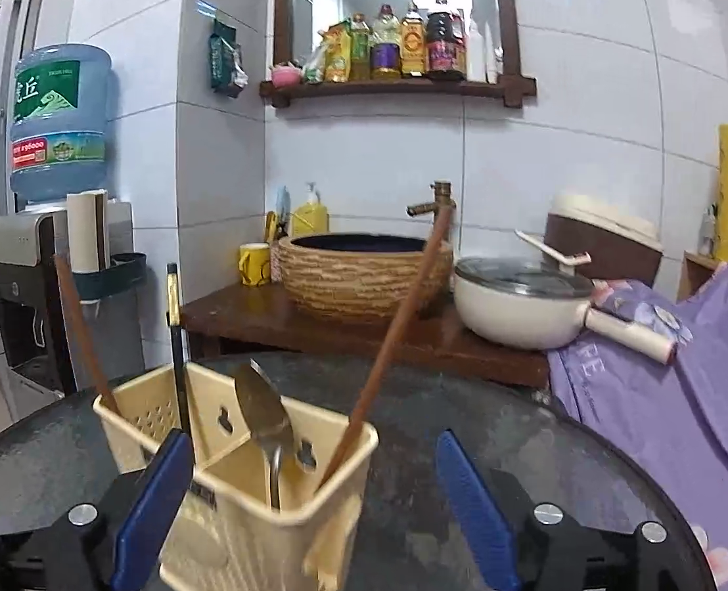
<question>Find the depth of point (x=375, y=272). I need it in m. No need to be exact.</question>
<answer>0.74 meters.</answer>
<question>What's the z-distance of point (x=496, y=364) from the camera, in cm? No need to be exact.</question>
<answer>66 centimeters.</answer>
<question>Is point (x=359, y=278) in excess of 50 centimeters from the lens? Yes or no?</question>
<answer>Yes.</answer>
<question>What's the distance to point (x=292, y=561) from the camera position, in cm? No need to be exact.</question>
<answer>14 centimeters.</answer>
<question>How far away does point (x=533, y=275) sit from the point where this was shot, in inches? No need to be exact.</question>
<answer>28 inches.</answer>
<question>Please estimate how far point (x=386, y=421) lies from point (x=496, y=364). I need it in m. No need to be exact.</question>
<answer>0.27 meters.</answer>
